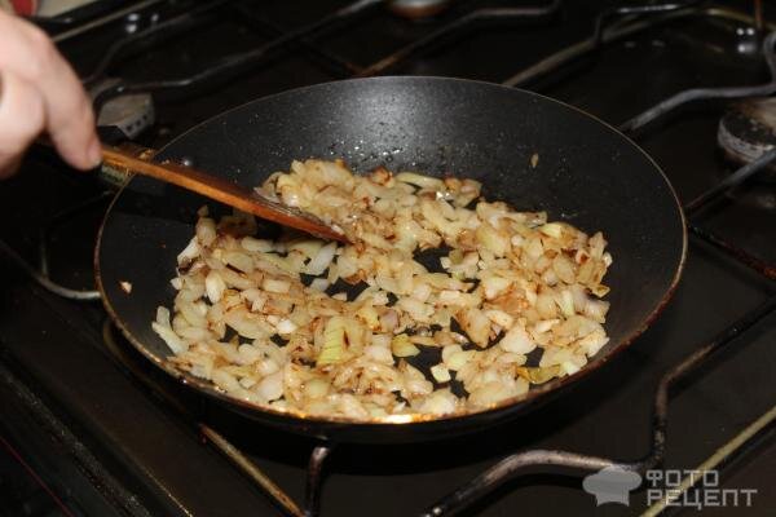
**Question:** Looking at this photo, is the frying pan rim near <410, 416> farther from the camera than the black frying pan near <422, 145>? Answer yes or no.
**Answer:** No.

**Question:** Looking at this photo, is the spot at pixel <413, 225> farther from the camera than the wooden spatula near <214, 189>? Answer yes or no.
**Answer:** Yes.

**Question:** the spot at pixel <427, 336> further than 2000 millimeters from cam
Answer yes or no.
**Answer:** No.

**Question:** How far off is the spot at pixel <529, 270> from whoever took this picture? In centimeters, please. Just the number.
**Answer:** 78.3

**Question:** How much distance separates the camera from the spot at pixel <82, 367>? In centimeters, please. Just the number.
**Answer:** 73.9

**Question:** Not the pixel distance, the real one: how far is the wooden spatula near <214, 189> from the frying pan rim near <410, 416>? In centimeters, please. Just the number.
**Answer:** 15.7

